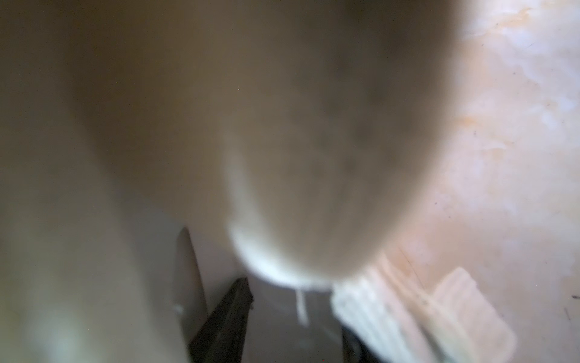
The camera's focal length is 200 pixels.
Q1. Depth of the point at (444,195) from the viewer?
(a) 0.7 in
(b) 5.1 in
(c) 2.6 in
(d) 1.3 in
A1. b

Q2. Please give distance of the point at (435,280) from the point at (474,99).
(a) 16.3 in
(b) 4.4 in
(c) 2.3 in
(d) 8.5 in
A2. b

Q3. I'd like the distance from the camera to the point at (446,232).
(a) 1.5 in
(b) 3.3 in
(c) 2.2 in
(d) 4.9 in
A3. d

